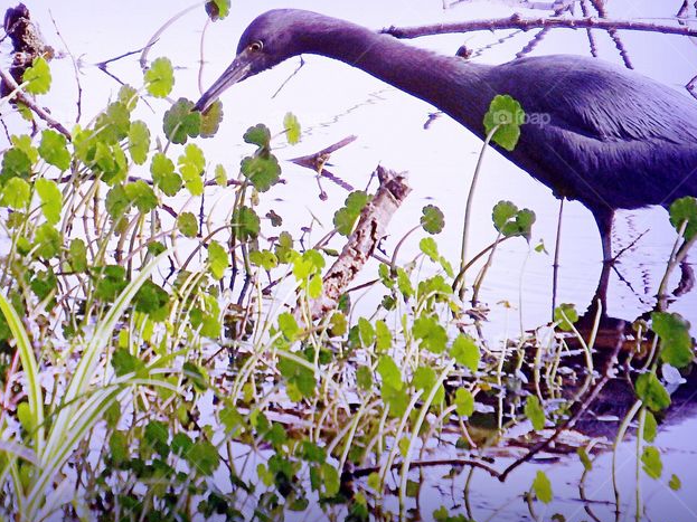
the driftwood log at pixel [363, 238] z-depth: 1063 mm.
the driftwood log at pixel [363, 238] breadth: 25 mm.
